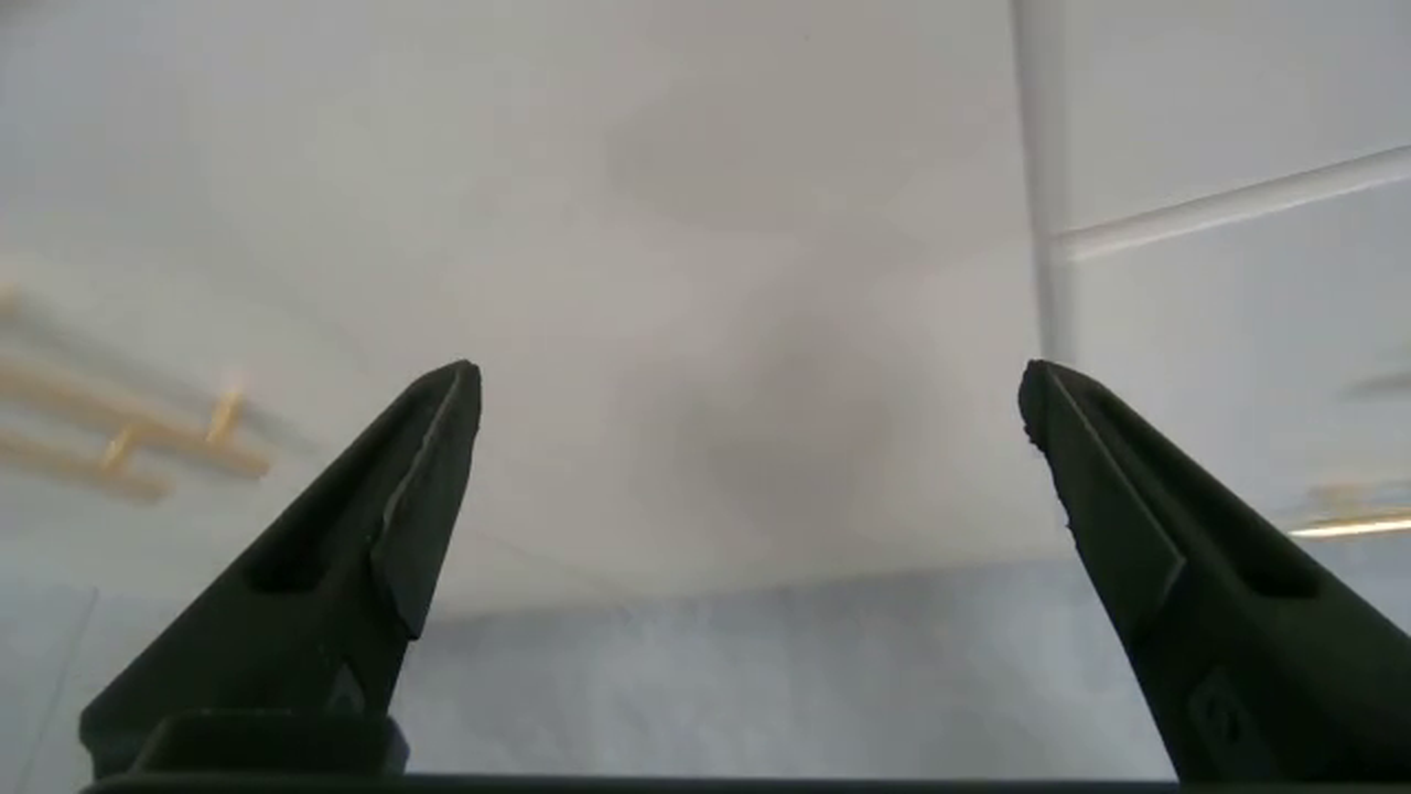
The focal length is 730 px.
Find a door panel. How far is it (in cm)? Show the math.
Pixel: (728, 263)
Edge pixels: (54, 306), (1032, 306)
Apparent span = 1032 − 54 = 978 px
Actual span ≈ 36.5 cm
Distance = focal length × actual span / apparent span = 730 × 36.5 / 978 = 27.2 cm
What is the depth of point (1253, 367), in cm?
32.1
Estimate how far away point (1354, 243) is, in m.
0.248
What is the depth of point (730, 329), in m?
0.287
